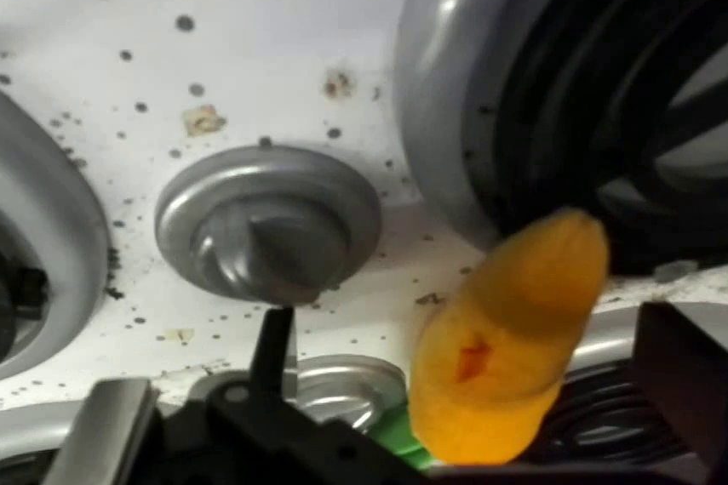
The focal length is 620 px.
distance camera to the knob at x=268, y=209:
13.6 cm
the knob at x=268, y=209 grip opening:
5.1 cm
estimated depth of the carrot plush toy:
13.6 cm
